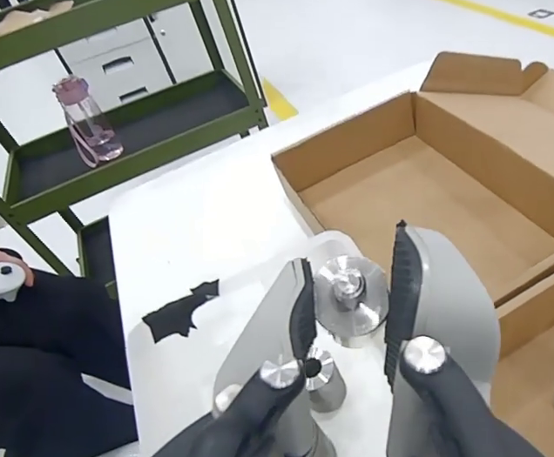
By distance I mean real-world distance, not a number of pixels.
- est. distance the point at <30, 98> to the point at <11, 154>: 2.12 meters
- the point at <11, 154> depth estimate: 1.32 meters
- camera range to the point at <418, 81>: 0.68 meters
- the point at <107, 16> distance from the point at <418, 81>: 0.64 meters
- camera-to-point at <514, 25> distance: 2.06 meters
